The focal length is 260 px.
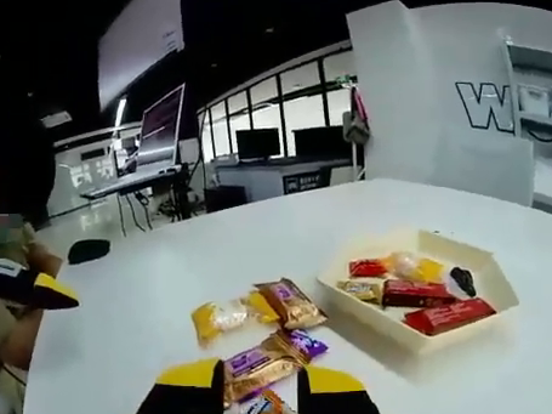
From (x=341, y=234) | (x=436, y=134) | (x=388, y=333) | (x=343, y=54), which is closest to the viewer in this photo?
(x=388, y=333)

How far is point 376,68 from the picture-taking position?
87.38 inches

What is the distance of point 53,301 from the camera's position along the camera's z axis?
0.156 metres

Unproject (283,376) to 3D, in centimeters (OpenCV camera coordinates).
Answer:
(0.7, 11.0, 14.1)

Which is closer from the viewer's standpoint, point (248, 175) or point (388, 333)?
point (388, 333)

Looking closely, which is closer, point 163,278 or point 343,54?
point 163,278

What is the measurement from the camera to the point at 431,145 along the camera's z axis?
81.32 inches

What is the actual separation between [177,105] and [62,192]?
5.726 m

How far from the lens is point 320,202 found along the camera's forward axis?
0.667 metres

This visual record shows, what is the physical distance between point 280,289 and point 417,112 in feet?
8.206

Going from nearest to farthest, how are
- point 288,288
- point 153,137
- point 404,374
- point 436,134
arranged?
point 404,374 → point 288,288 → point 153,137 → point 436,134

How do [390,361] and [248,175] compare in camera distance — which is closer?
[390,361]

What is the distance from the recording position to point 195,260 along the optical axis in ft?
1.176

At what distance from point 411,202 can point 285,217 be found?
367mm

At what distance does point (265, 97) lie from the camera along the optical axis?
427.6 cm

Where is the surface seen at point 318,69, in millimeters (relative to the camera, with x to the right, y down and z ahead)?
(647, -2043, 3361)

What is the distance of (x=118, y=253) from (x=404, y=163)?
8.085 ft

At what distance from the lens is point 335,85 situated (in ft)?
10.641

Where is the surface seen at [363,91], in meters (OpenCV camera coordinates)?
(0.920, -1.235, 2.394)

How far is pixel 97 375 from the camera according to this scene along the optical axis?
0.441ft

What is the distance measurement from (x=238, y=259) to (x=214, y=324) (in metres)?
0.166

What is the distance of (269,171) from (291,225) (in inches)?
70.84

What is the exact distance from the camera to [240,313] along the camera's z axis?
20.4cm
